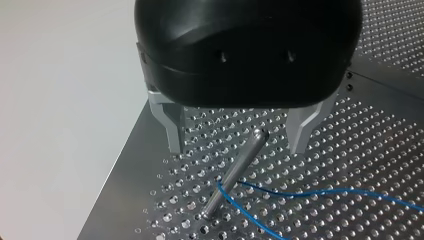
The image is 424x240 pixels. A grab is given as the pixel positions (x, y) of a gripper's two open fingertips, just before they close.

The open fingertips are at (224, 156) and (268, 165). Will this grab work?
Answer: Yes

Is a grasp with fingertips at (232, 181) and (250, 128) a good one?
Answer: Yes

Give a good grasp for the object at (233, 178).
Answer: [[224, 160], [267, 171]]

